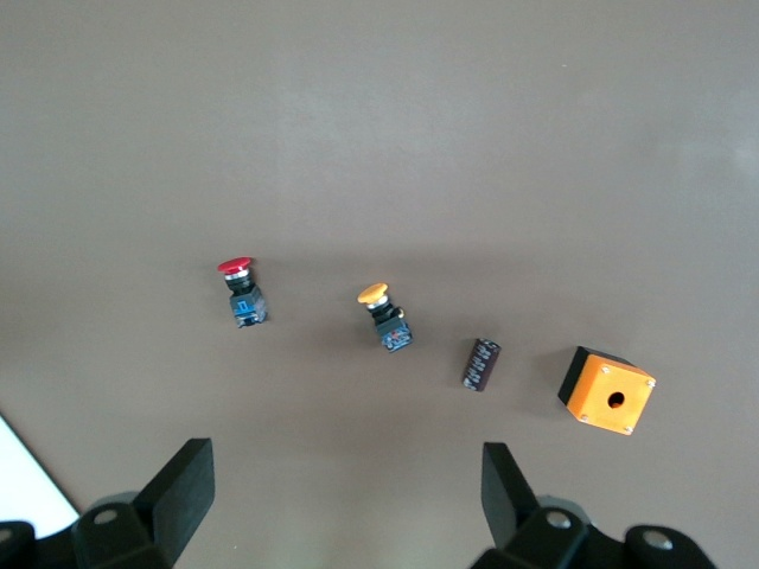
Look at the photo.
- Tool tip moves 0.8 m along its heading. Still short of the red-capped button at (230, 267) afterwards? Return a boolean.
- false
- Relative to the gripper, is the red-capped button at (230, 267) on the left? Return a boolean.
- true
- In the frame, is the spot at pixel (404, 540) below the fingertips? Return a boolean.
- true
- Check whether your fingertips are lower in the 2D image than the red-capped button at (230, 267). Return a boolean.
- true
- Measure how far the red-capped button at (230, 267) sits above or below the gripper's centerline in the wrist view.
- up: 0.039 m
